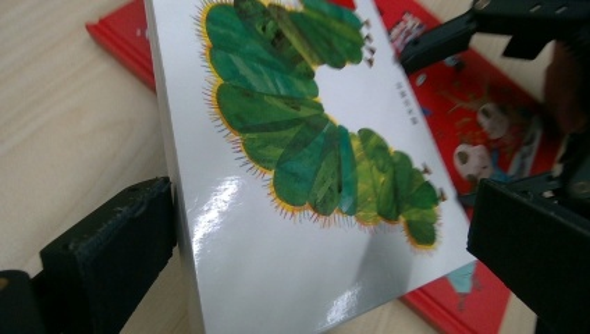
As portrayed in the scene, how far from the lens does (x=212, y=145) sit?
0.08 m

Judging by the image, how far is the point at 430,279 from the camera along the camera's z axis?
10.7 centimetres

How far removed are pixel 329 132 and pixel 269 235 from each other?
0.141 ft

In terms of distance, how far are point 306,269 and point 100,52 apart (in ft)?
0.49

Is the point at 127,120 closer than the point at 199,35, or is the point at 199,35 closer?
the point at 199,35

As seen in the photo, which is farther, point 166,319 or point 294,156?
point 166,319

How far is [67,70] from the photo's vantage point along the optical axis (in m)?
0.14

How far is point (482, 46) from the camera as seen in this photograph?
22.4 centimetres

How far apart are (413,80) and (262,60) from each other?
120 mm

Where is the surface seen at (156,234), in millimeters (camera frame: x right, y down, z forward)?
(-33, 16, 73)

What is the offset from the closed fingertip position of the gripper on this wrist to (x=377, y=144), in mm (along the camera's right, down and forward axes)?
(23, -17, 6)

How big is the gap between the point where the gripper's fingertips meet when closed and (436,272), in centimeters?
5.6

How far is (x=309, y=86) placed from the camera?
0.358 ft

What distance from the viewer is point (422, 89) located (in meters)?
0.18

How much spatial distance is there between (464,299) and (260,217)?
0.407 feet

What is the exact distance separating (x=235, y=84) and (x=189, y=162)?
1.17 inches

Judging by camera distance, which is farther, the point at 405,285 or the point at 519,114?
the point at 519,114

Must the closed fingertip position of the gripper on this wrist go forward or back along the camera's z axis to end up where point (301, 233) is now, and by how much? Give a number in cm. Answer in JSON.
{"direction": "back", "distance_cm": 2.8}

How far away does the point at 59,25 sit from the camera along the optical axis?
14.9cm

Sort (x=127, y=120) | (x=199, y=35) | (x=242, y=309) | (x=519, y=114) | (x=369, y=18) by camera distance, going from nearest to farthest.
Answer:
1. (x=242, y=309)
2. (x=199, y=35)
3. (x=127, y=120)
4. (x=369, y=18)
5. (x=519, y=114)

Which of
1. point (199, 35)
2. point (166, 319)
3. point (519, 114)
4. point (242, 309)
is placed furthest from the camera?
point (519, 114)

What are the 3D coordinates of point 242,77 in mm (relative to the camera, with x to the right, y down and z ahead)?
(-16, -28, 95)

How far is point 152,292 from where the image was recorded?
123mm

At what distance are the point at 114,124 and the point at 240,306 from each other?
11.3cm

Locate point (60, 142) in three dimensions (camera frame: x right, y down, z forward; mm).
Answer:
(-104, -11, 132)

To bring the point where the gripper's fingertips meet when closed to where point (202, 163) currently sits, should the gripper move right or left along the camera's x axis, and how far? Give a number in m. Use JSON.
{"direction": "left", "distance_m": 0.034}

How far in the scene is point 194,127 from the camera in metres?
0.08
